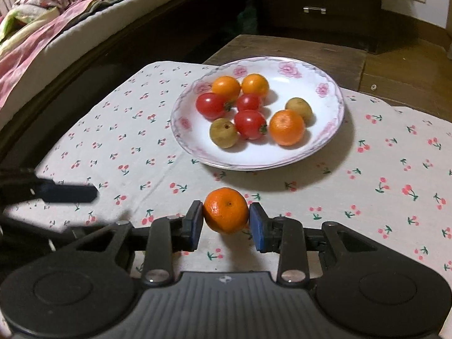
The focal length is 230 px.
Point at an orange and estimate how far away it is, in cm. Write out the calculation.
Position in the image: (225, 207)
Endpoints: (218, 188), (232, 232)
Size in the image = √((232 − 218)² + (232 − 188)²) = 46 px
True size ≈ 2.9 cm
Distance from the camera = focal length × true size / size in the image = 230 × 2.9 / 46 = 14.5 cm
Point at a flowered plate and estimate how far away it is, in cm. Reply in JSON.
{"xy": [291, 78], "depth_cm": 27.9}
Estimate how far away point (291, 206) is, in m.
0.19
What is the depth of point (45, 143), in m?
0.33
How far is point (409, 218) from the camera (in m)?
0.15
